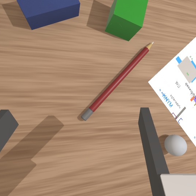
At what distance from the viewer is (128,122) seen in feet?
0.562

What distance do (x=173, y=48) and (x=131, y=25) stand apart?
0.089 metres

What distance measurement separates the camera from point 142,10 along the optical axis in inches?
5.69

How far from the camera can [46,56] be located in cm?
15.4

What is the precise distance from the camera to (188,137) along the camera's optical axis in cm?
19.1

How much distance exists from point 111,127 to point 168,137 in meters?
0.078

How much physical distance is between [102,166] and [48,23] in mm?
176

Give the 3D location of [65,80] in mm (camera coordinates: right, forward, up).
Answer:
(-36, 157, 20)

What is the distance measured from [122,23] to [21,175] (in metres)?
0.192

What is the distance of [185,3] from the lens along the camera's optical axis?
20.2 cm

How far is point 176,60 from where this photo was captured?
0.192m

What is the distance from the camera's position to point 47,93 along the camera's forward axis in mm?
152

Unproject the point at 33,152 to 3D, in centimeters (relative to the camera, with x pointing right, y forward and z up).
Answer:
(-6.7, 14.7, -5.7)

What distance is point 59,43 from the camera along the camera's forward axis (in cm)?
15.8

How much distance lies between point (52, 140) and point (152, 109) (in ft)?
0.430

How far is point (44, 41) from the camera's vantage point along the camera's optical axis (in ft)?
0.506

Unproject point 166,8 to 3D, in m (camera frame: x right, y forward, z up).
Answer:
(0.102, 0.193, 0.134)
